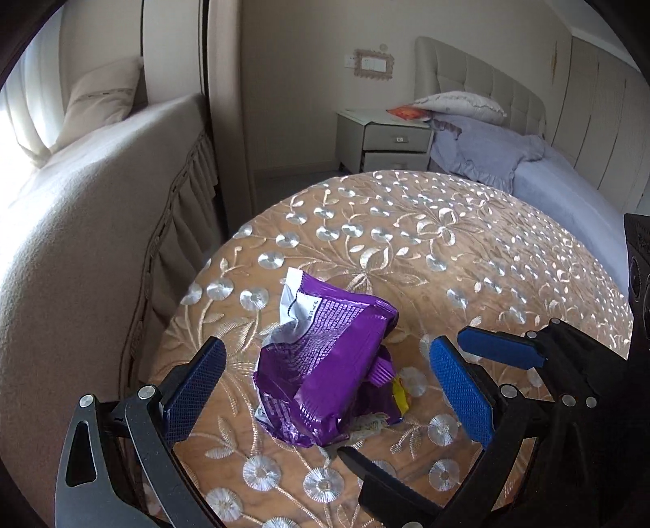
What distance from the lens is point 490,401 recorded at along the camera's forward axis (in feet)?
0.199

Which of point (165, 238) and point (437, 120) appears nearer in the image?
point (165, 238)

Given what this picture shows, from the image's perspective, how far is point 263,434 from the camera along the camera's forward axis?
0.426ft

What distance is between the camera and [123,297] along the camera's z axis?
178 millimetres

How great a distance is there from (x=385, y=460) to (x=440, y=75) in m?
1.860

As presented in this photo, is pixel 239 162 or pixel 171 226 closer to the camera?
pixel 171 226

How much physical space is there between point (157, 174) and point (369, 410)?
1.354 ft

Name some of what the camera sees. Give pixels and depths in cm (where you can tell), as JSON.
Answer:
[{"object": "cushion", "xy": [98, 102]}, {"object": "nightstand", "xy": [390, 138], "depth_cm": 118.7}, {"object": "beige window seat", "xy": [81, 183]}, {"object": "crumpled purple snack wrapper", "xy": [325, 366], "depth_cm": 10.7}, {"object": "gold embroidered cloth", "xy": [467, 252], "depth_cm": 26.1}]

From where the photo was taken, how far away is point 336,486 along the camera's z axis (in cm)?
10.9

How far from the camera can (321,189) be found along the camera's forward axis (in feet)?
1.078

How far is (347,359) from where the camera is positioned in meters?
0.109

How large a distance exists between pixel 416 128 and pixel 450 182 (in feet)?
3.457

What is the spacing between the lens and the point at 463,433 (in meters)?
0.129

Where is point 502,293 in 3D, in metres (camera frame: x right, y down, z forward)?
(0.190, 0.022, 0.221)

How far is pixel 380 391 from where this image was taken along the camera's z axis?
0.124 metres

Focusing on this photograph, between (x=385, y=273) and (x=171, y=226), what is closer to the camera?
(x=385, y=273)

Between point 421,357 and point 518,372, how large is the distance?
10.1 centimetres

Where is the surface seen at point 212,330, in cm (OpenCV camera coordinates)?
(-8.9, 4.5, 17.8)
